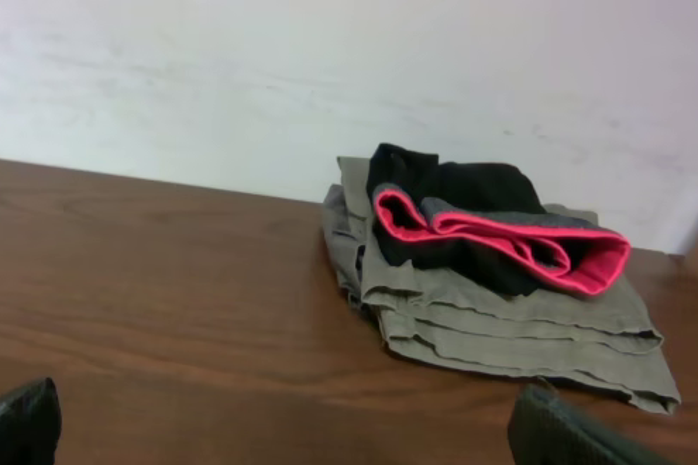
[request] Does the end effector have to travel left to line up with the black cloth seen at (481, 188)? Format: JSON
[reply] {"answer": false}
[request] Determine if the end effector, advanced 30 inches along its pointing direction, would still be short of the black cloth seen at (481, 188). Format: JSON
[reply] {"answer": false}
